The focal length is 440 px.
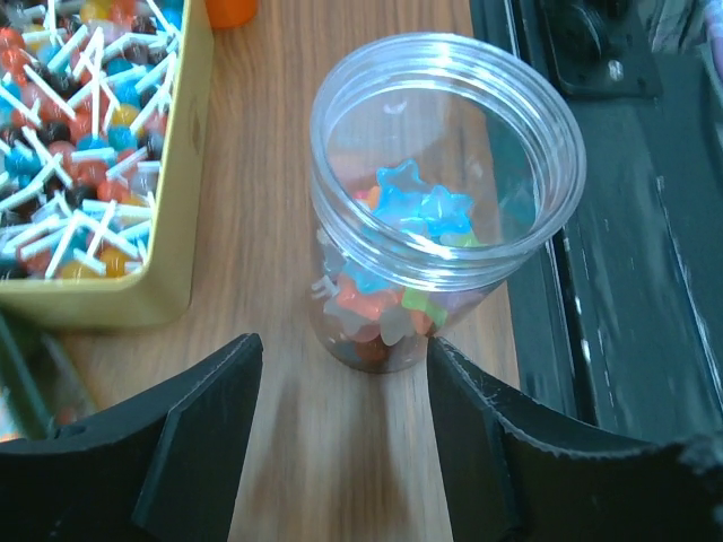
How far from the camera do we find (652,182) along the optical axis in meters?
0.253

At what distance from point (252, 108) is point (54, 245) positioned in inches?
4.88

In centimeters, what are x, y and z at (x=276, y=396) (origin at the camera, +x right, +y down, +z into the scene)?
(-4.0, 5.2, 18.8)

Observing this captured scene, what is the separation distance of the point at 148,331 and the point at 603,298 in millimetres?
219

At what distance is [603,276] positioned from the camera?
22.7 cm

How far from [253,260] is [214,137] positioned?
0.078 m

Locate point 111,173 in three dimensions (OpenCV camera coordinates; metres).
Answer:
(-0.119, -0.047, 0.202)

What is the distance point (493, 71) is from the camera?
12.4cm

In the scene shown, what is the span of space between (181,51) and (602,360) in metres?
0.241

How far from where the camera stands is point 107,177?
20.3 cm

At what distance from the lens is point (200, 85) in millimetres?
228

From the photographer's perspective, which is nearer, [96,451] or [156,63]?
[96,451]

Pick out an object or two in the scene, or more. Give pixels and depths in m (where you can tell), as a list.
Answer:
- yellow tin (170, 288): 0.176 m
- clear jar (435, 203)

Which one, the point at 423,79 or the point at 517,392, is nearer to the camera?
the point at 517,392

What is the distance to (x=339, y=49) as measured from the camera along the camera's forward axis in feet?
0.907

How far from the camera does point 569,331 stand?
0.730 feet

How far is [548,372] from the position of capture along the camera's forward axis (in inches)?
8.72

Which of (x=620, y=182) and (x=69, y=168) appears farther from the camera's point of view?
(x=620, y=182)
